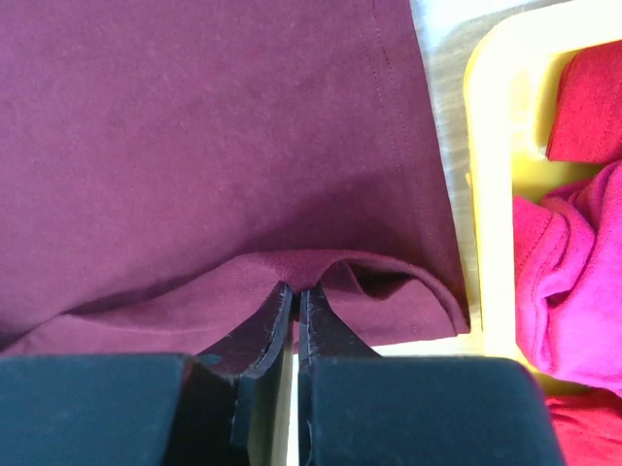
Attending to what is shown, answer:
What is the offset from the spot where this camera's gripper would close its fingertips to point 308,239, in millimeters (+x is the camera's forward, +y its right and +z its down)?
(69, 3, -17)

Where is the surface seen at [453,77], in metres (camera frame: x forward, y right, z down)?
(0.171, 0.063, -0.071)

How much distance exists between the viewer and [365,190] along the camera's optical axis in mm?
198

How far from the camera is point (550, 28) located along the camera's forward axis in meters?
0.11

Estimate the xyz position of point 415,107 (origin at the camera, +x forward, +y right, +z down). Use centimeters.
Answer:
(17.8, 4.8, -6.0)

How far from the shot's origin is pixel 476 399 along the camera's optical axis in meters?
0.03

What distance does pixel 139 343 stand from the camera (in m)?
0.27

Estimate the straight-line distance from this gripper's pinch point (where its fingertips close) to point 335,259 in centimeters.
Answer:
2.9

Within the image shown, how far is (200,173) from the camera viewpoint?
0.699ft

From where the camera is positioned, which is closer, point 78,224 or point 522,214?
point 522,214

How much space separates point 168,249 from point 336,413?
0.23 meters

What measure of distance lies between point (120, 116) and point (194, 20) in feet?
0.22

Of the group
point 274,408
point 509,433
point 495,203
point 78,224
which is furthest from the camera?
point 78,224

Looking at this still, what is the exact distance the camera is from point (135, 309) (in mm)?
262

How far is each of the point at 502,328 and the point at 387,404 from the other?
0.503ft

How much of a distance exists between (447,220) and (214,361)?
0.16m

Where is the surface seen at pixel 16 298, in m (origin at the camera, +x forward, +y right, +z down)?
(0.289, -0.226, 0.048)

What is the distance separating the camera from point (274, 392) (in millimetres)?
66

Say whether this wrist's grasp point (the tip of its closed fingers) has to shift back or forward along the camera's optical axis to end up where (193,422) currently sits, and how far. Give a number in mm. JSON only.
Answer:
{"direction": "back", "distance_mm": 114}

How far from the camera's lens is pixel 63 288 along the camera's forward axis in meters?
0.27

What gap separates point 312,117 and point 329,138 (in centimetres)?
1.3

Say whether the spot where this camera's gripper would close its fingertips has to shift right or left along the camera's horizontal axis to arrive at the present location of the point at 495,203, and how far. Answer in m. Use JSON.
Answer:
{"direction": "right", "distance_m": 0.070}

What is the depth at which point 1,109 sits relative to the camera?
216mm

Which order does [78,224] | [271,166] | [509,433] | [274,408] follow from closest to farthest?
[509,433], [274,408], [271,166], [78,224]

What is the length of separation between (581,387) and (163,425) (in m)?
0.26

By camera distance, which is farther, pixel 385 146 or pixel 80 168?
pixel 80 168

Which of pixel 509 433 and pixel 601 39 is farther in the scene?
pixel 601 39
